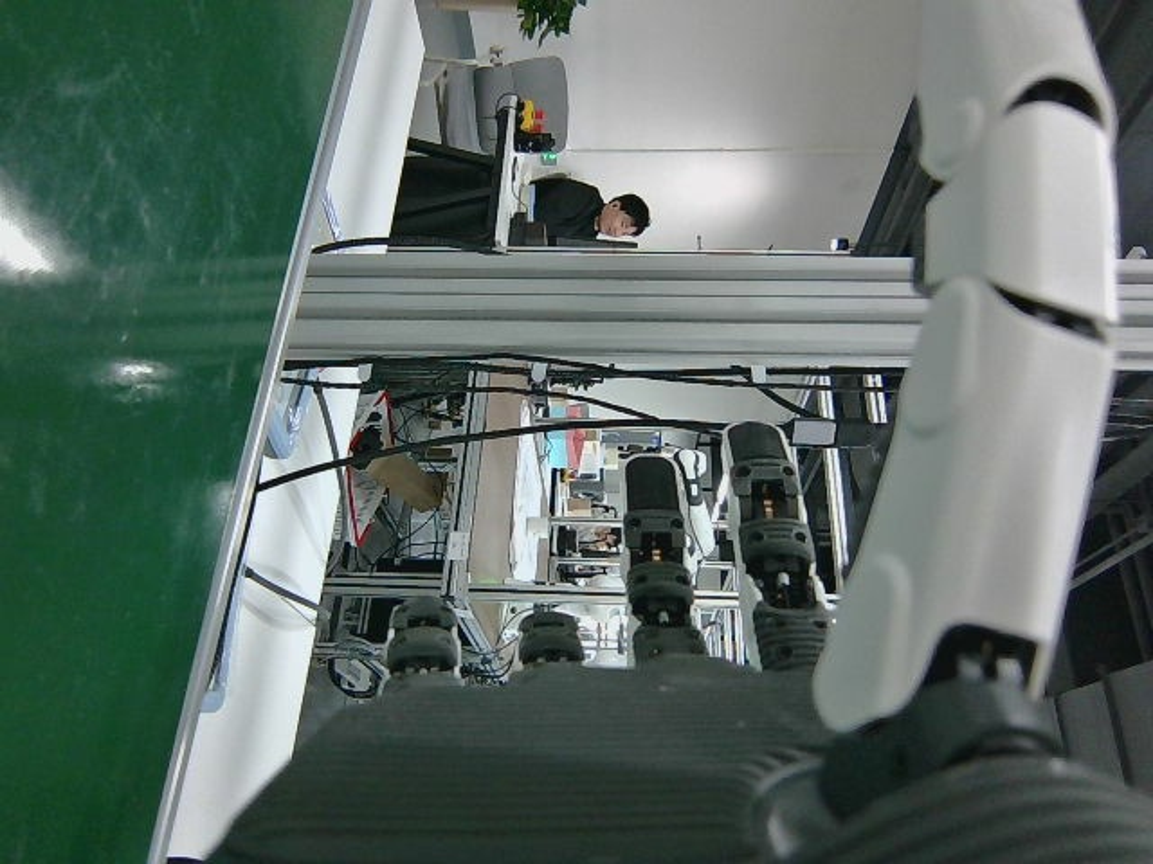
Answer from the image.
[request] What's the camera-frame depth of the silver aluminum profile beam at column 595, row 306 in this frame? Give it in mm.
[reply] I'd say 477 mm.
